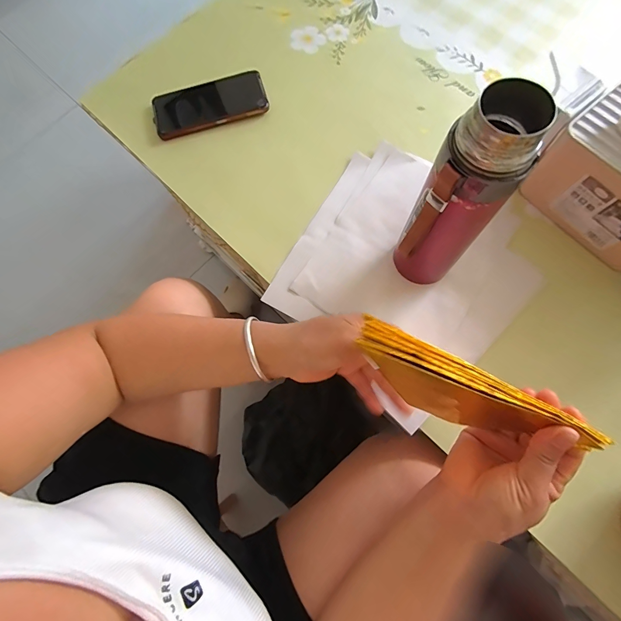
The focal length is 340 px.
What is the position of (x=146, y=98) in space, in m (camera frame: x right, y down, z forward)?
(-0.246, -0.316, 0.501)

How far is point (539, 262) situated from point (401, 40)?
411 millimetres

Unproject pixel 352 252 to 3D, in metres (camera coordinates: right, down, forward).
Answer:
(0.052, -0.073, 0.422)

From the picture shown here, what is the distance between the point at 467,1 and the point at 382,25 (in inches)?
5.82

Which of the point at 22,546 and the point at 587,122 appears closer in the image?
the point at 22,546

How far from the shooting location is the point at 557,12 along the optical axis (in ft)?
1.71

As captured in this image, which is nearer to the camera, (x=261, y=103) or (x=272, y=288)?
(x=272, y=288)

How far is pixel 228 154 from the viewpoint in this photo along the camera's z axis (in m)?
0.52

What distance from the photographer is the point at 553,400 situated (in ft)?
0.80

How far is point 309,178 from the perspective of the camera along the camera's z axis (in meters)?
0.58

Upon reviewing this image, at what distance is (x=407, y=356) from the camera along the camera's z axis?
247 mm

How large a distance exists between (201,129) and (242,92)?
8.7cm

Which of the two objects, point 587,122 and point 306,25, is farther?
point 306,25

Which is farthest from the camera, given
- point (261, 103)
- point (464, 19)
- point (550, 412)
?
point (464, 19)

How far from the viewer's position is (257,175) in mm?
553

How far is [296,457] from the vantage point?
676 millimetres

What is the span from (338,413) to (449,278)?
15.97 inches

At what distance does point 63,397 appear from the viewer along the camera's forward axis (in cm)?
26.4

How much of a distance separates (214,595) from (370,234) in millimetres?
394

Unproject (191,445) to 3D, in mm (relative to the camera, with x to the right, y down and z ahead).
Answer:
(-154, 175, 435)

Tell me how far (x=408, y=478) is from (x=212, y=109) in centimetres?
56.0

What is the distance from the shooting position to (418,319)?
390 mm

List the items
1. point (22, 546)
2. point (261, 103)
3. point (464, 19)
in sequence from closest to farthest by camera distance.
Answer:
point (22, 546), point (261, 103), point (464, 19)
